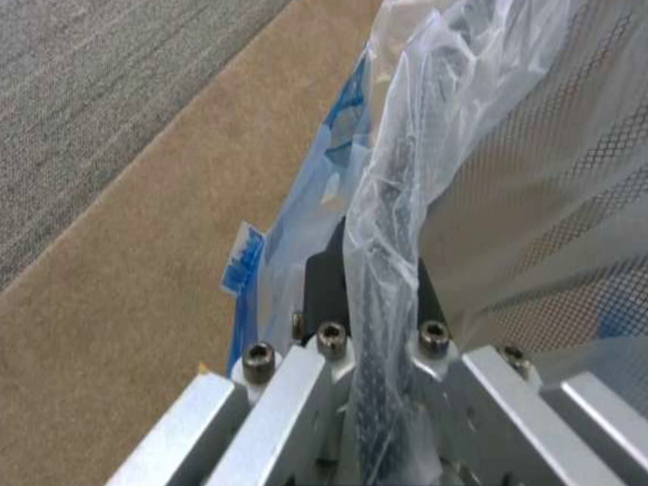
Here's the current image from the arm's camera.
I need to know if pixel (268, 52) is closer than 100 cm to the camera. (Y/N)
Y.

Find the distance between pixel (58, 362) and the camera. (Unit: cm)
39.6 cm.

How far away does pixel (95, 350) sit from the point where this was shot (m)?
0.412 m.

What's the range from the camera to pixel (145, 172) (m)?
0.519 m.

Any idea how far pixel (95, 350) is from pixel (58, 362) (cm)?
3.5 cm.

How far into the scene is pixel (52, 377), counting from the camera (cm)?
38.9 cm.

